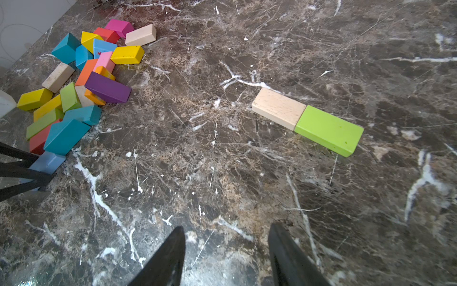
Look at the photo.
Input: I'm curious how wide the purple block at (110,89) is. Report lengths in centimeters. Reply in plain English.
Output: The purple block at (110,89) is approximately 3 cm in width.
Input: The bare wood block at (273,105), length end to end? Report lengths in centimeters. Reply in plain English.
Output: Lengthwise, the bare wood block at (273,105) comes in at around 6 cm.
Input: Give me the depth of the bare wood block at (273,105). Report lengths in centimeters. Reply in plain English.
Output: The picture puts the bare wood block at (273,105) at a depth of 20 cm.
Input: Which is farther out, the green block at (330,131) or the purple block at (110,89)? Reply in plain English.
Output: From the camera's viewpoint, the farther of the green block at (330,131) and the purple block at (110,89) is the purple block.
